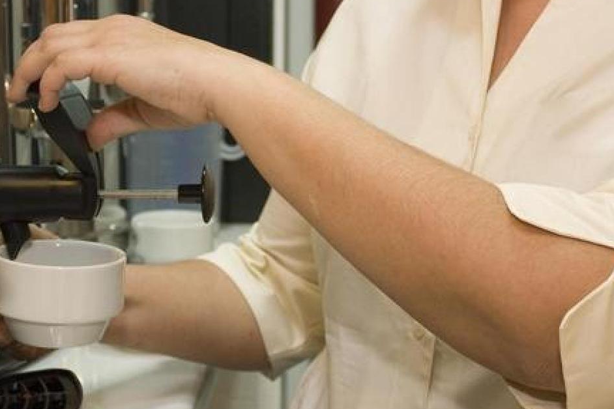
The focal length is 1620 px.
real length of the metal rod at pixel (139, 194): 2.1 inches.
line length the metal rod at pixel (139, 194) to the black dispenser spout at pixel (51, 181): 2.4 inches.
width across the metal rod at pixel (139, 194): 0.2 inches.
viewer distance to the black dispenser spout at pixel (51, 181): 41.1 inches.
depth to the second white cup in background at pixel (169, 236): 62.2 inches.
